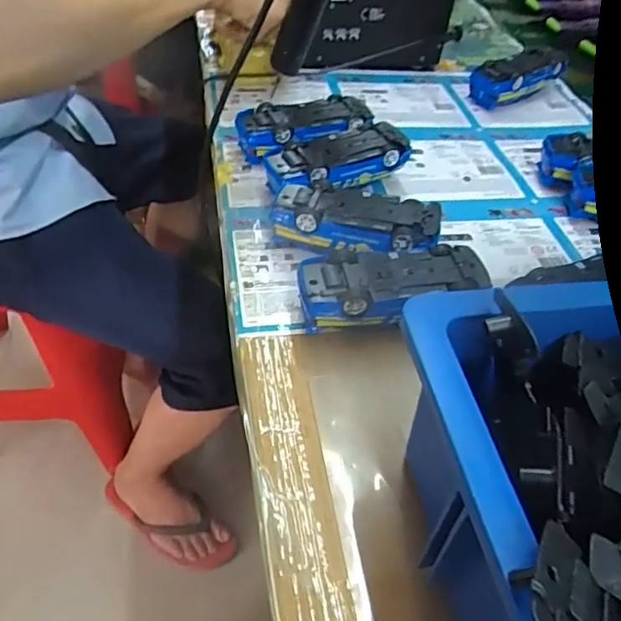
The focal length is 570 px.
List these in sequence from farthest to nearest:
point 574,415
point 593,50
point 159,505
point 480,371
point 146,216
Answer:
point 146,216 > point 159,505 > point 593,50 > point 480,371 > point 574,415

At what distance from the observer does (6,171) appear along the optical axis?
680 millimetres

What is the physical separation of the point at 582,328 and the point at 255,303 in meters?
0.222

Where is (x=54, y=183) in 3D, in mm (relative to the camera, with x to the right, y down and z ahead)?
(-326, -161, 729)

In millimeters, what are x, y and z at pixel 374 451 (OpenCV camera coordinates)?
(38, 85, 344)

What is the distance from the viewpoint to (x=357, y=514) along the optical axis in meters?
0.315

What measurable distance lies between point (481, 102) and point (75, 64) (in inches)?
17.50

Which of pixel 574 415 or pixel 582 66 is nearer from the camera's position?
pixel 574 415

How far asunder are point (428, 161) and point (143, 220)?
0.708 meters

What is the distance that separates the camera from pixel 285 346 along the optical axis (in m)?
0.393

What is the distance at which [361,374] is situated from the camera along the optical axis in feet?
1.267

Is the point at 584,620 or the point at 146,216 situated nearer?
the point at 584,620

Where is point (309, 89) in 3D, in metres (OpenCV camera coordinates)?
(-0.002, -0.265, 0.687)

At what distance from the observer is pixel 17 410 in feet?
3.050

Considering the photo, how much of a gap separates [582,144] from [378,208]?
0.813 ft

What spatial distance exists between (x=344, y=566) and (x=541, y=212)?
381mm

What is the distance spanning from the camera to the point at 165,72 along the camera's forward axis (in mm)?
1592

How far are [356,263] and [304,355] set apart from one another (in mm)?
73

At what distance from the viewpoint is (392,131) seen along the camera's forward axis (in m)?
0.523

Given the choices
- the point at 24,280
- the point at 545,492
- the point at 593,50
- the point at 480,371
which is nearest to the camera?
the point at 545,492

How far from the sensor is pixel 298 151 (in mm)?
499

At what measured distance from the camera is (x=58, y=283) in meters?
0.673

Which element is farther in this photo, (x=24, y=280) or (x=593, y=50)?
(x=593, y=50)
